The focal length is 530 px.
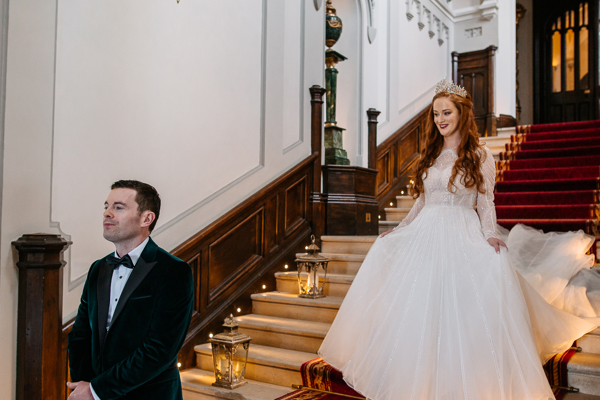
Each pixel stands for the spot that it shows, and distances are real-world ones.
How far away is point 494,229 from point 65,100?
2.43 meters

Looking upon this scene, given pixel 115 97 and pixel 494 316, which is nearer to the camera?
pixel 494 316

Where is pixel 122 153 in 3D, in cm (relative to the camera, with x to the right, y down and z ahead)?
(-111, -29, 339)

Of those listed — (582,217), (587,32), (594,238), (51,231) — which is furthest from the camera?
(587,32)

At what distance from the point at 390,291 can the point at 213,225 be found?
1.65m

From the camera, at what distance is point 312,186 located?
4816 mm

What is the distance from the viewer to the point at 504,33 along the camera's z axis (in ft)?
29.4

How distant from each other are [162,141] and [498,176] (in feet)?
12.7

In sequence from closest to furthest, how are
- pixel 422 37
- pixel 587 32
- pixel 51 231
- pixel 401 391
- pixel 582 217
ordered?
pixel 401 391 → pixel 51 231 → pixel 582 217 → pixel 422 37 → pixel 587 32

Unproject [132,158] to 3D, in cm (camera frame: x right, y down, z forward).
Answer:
(-107, -27, 345)

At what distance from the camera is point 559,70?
35.4ft

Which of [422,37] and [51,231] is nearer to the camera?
[51,231]

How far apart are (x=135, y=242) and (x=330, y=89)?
3827 millimetres

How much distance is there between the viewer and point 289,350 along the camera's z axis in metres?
3.50

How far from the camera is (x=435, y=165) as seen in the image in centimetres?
282

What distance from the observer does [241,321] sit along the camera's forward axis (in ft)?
12.4

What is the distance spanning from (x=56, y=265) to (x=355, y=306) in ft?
5.07

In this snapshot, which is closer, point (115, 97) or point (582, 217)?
point (115, 97)

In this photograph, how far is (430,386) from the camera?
2195mm

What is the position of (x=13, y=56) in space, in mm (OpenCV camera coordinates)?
(-1452, -726, 2784)

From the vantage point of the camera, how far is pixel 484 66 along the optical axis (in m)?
8.93

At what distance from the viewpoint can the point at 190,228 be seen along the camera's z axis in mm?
3781

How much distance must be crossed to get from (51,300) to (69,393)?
527 millimetres
